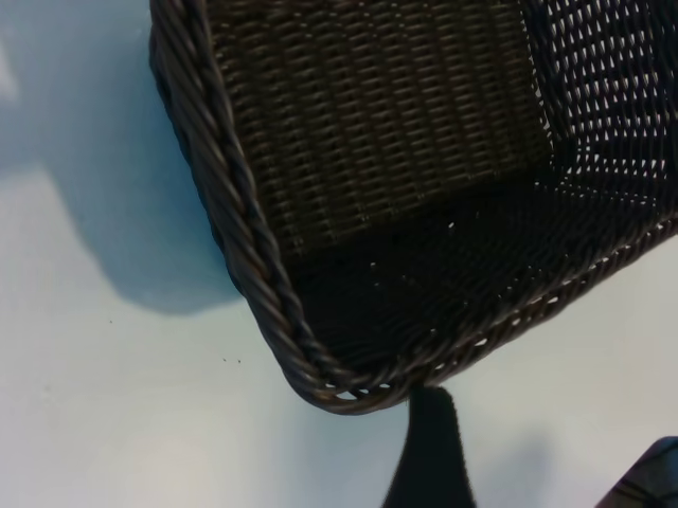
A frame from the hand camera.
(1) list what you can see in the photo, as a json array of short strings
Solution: ["dark brown woven basket", "white surface", "black gripper fingers"]
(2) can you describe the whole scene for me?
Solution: a dark brown woven basket with a braided rim sits on a pale, white surface, and it looks empty apart from a few tiny specks. it casts a soft bluish shadow to the left. two dark gripper fingers poke in from the bottom of the view, one near the basket's rim and the other in the lower right corner.
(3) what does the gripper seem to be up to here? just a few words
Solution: reaching toward a woven basket
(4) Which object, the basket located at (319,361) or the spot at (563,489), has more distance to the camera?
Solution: spot at (563,489)
